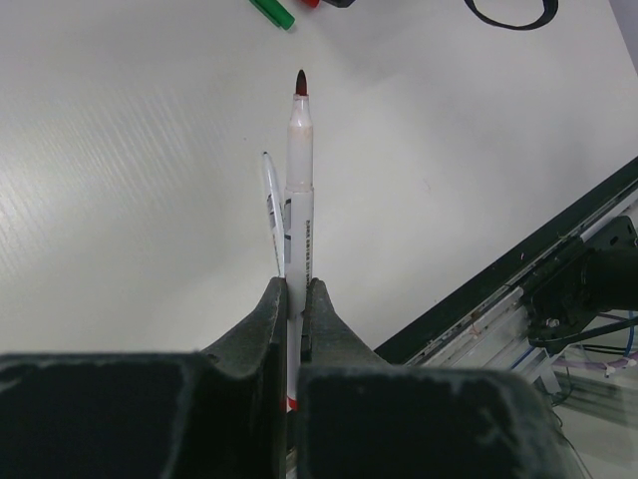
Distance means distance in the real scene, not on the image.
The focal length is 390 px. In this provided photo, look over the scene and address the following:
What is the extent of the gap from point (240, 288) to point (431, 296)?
16.9 cm

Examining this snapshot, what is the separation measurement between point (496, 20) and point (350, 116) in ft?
0.74

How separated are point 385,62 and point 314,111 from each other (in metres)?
0.09

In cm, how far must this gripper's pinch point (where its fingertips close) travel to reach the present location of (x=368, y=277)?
17.5

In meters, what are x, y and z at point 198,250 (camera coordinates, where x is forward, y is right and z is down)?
(0.267, -0.081, 0.006)

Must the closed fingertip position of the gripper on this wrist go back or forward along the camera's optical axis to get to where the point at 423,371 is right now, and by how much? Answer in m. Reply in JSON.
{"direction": "back", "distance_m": 0.115}

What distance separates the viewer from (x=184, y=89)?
0.27 m

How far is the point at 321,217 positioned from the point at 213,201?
8.3 cm

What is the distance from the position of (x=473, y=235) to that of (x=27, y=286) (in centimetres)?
35.0

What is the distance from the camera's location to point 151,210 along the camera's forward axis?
0.843 ft

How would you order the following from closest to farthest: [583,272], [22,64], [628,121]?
[22,64], [583,272], [628,121]

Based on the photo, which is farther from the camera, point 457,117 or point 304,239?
point 457,117

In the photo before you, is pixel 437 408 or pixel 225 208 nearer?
pixel 437 408

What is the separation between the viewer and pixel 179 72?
273 mm

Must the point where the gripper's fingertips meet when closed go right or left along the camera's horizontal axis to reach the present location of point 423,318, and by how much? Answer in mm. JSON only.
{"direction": "right", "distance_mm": 91}

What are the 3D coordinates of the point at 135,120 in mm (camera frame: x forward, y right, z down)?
(258, -122, -81)

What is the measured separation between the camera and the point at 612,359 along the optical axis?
434 mm

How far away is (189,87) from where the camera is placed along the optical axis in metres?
0.28

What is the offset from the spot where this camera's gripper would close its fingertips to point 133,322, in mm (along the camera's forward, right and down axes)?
(97, -118, 32)

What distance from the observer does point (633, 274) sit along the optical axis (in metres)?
0.36

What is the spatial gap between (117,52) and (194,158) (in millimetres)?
84

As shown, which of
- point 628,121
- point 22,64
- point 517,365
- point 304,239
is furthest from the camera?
point 628,121

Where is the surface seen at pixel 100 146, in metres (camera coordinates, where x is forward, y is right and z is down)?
(0.248, -0.139, -0.061)

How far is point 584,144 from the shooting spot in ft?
1.49

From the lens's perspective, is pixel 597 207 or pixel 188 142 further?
pixel 597 207

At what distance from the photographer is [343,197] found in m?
0.32

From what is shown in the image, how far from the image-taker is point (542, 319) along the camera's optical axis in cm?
38.1
